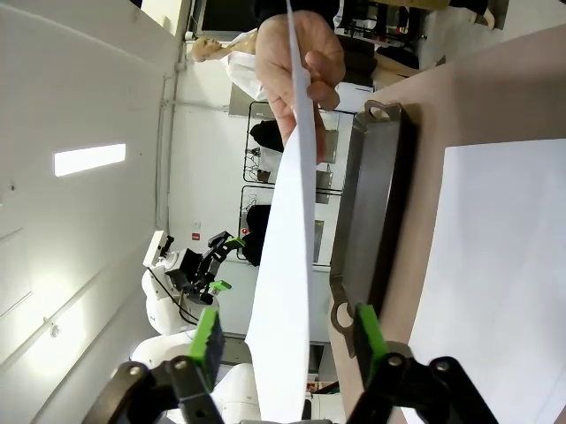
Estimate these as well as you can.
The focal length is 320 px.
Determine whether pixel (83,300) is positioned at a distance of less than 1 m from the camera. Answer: No.
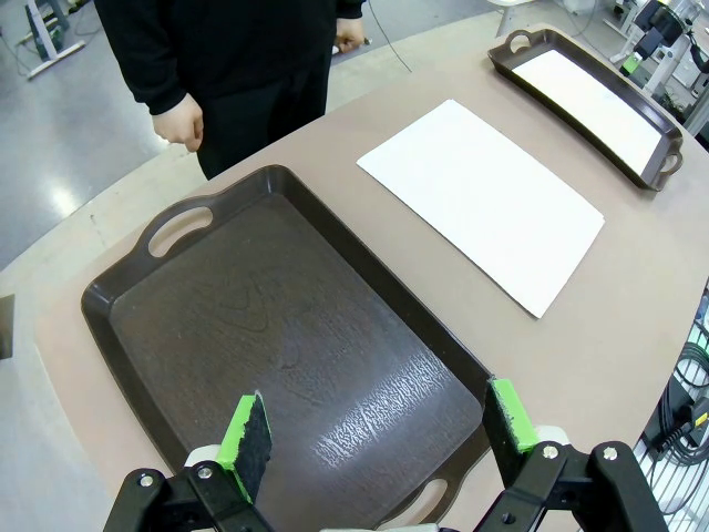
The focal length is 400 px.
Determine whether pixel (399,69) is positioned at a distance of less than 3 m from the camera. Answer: Yes.
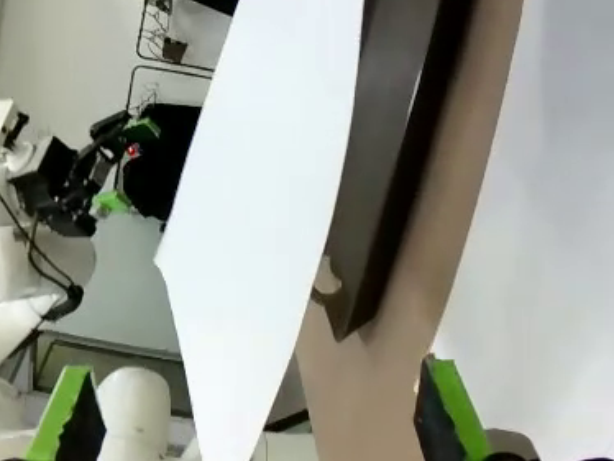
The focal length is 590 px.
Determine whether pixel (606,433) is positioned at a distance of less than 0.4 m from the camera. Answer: Yes.
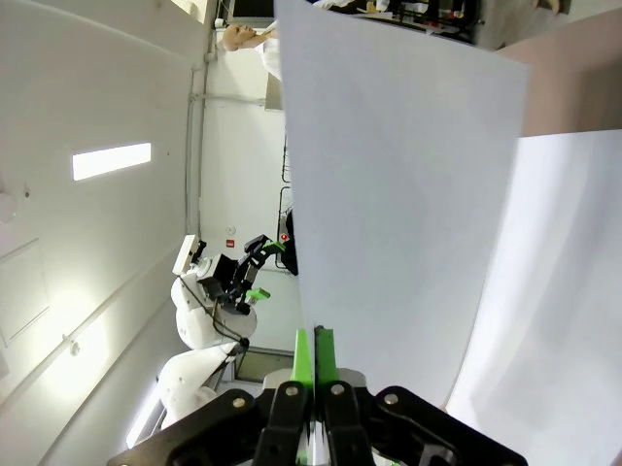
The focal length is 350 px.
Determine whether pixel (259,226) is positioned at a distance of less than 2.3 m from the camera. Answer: No.
